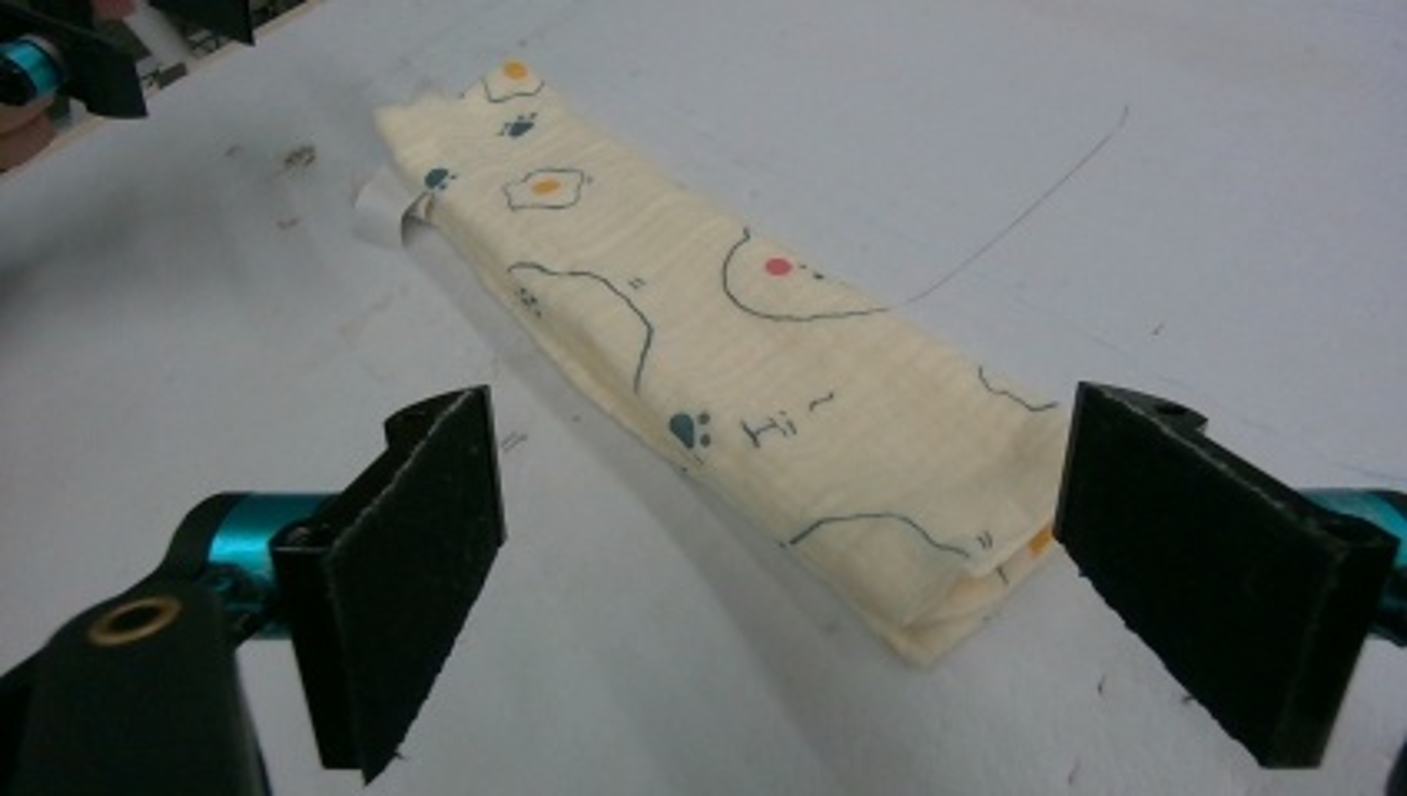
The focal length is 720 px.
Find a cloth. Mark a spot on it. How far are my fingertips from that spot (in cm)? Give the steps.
Where the fingertips would meet: pixel (759, 439), depth ≈ 11.2 cm
Cloth: pixel (877, 449), depth ≈ 16.7 cm
Forward = object depth - fingertip depth = 16.7 - 11.2 = 5.5 cm
Right of the fingertips ≈ 3.2 cm
Down from the fingertips ≈ 0.6 cm
Total distance = sqrt(forward^2 + right^2 + down^2) = sqrt(5.5^2 + 3.2^2 + 0.6^2) = 6.4 cm
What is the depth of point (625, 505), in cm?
19.7
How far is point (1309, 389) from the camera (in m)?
0.175
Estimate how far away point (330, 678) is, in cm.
6.6
